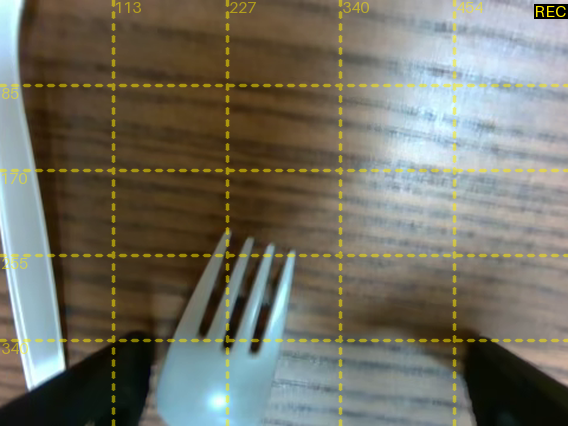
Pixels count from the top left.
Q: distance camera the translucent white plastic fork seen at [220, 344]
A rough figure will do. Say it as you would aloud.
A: ninety-four millimetres
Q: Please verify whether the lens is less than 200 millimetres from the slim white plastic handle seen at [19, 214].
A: yes
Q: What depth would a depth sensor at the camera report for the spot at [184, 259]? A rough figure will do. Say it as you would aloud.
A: ninety-five millimetres
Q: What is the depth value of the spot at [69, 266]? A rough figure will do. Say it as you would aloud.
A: ninety-eight millimetres
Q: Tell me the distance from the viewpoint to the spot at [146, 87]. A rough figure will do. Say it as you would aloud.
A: eighty-six millimetres
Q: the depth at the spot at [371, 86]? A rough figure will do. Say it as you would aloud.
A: eighty-one millimetres
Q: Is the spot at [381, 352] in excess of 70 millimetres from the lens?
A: yes
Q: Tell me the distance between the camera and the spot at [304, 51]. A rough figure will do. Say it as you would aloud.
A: eighty-one millimetres
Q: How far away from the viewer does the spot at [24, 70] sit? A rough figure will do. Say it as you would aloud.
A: eighty-eight millimetres
